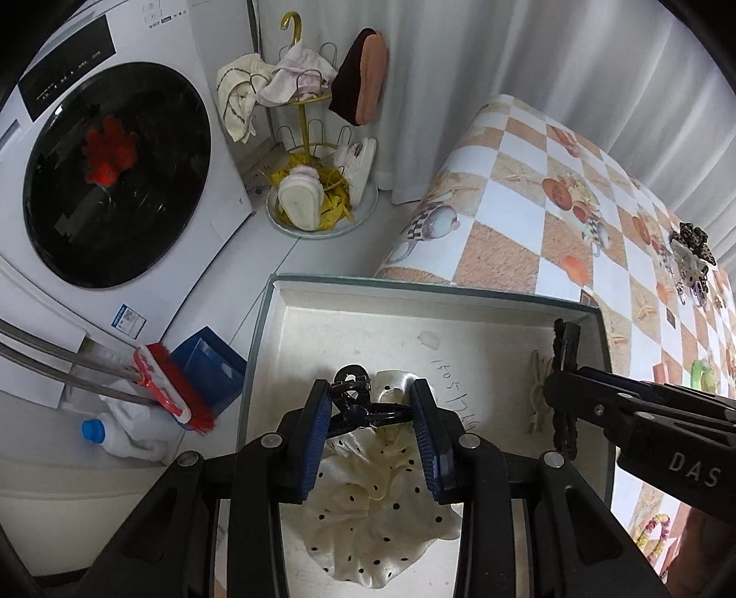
Prompt: The spot at 193,127 — depth?
Response: 45.6 centimetres

Prompt: Under 20 centimetres from the camera, the spot at 265,443?
Response: yes

Prompt: Tell me: the spot at 181,109 or the spot at 406,112, which is nearer the camera?
Response: the spot at 181,109

Prompt: Could you estimate how far the spot at 499,126 is from the camera?
Response: 28.9 centimetres

Prompt: From the camera, how far is the spot at 474,413?
Response: 15.1 centimetres

Prompt: Quick one: depth of the spot at 231,101?
Response: 46.2 centimetres

